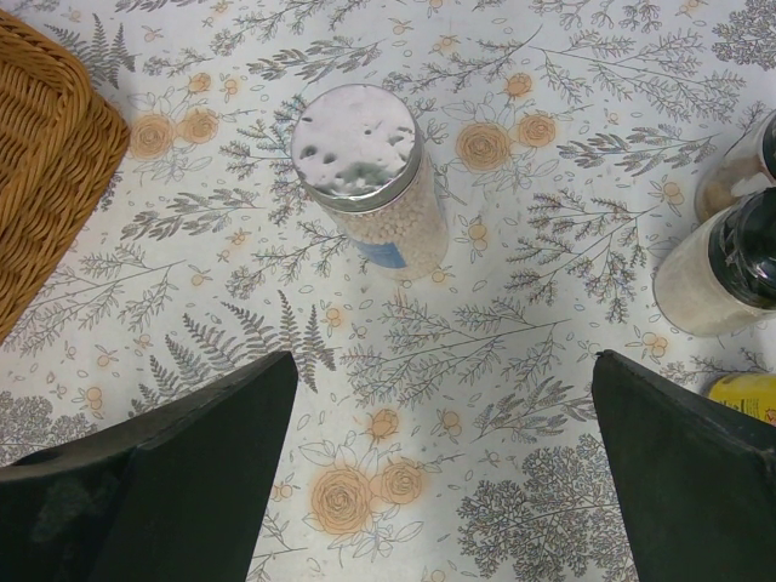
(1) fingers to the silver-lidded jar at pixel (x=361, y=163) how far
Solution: about 11 cm
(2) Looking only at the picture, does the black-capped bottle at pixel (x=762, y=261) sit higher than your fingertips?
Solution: yes
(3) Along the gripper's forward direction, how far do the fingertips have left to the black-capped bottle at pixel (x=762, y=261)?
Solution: about 8 cm
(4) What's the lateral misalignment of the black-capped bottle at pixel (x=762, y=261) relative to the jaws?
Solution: 15 cm right
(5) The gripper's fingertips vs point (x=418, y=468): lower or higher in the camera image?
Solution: higher
